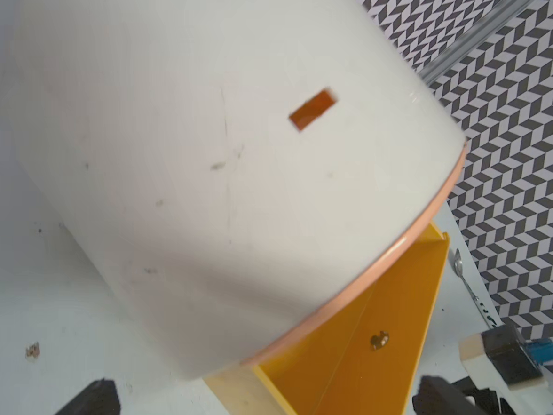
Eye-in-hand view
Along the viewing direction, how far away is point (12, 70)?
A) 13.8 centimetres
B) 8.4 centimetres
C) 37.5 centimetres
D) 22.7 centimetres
A
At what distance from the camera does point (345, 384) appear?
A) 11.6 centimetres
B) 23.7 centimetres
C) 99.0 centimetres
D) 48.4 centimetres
B
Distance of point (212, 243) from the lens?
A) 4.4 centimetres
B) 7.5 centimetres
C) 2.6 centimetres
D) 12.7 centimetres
D
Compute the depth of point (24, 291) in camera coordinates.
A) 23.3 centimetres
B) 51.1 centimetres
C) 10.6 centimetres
A
